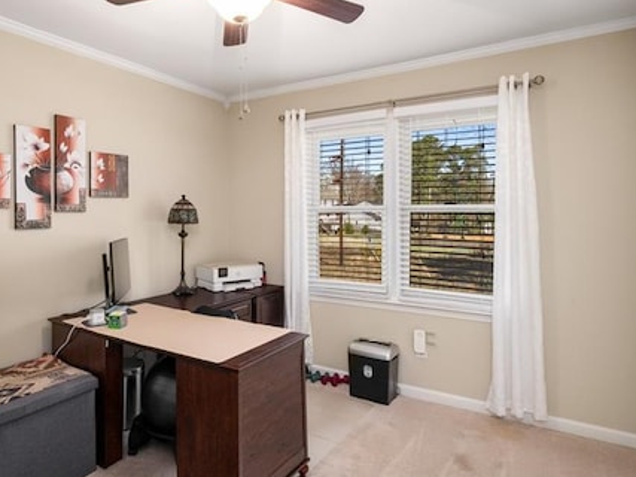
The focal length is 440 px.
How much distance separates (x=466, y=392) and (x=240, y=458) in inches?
79.8

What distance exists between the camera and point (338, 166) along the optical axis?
385 cm

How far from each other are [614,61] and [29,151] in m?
3.64

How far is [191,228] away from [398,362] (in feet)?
6.76

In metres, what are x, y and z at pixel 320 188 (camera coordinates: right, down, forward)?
(0.01, -0.45, 3.94)

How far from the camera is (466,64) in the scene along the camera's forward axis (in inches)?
129

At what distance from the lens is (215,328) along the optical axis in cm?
245

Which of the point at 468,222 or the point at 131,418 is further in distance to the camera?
the point at 468,222

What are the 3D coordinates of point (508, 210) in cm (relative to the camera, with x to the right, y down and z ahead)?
(124, -19, 310)

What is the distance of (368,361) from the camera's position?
345 centimetres

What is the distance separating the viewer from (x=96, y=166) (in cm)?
292

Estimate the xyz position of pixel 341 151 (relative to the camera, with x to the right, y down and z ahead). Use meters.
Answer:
(0.19, -0.76, 3.83)

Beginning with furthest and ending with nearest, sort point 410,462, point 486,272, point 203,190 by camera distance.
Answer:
point 203,190 > point 486,272 > point 410,462

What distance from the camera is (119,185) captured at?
10.2 feet

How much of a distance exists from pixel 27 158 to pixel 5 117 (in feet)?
0.89

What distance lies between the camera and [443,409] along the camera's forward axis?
3.39 m

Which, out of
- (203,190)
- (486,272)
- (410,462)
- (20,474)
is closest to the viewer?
(20,474)

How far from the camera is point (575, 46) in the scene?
9.73ft

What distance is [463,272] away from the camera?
11.2 feet

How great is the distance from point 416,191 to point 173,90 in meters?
2.20

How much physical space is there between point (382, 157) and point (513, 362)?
1.73 meters

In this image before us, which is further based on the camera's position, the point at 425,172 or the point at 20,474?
the point at 425,172

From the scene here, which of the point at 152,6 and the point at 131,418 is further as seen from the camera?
the point at 131,418
